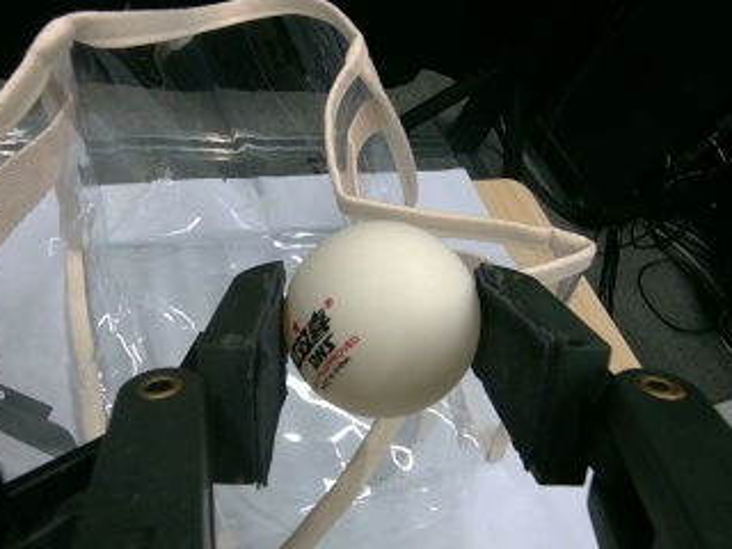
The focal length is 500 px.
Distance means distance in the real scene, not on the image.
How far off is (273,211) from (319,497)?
21.0 cm

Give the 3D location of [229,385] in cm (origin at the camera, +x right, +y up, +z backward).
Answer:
(-1.9, -1.6, -6.9)

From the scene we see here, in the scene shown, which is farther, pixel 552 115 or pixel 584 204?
pixel 584 204

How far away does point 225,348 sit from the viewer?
2.69 inches

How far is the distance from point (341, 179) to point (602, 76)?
1316mm

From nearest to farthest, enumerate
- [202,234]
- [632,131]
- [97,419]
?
[97,419]
[202,234]
[632,131]

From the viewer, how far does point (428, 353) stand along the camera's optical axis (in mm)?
83

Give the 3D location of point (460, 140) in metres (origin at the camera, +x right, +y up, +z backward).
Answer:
(0.292, 0.414, -1.555)

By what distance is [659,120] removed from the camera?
4.221ft

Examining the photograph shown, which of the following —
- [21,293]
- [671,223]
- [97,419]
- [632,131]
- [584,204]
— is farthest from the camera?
[671,223]

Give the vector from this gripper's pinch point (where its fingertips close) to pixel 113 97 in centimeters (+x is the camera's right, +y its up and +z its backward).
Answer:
(-11.1, 8.2, -9.3)

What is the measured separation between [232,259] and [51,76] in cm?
20.8

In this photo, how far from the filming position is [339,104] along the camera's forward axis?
0.756 feet

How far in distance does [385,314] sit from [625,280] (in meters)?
1.655

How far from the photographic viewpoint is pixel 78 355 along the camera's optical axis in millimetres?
282

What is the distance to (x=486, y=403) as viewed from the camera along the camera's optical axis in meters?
0.365

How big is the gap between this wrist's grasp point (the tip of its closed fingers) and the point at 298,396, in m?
0.226

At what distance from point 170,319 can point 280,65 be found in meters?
0.173

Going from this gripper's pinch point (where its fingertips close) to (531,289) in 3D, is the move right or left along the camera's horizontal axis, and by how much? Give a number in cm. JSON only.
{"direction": "right", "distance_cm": 2.7}

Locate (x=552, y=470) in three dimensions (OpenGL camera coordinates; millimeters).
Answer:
(28, -30, -77)

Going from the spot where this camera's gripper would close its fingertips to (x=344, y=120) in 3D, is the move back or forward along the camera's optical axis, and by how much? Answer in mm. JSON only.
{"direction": "forward", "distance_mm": 132}

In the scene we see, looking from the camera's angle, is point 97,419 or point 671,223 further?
point 671,223

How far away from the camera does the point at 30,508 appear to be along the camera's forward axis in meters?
0.057

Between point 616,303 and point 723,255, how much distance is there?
0.408m

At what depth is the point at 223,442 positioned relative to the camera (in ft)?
0.235

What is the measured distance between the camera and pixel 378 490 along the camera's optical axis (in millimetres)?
306

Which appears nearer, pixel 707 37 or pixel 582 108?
pixel 707 37
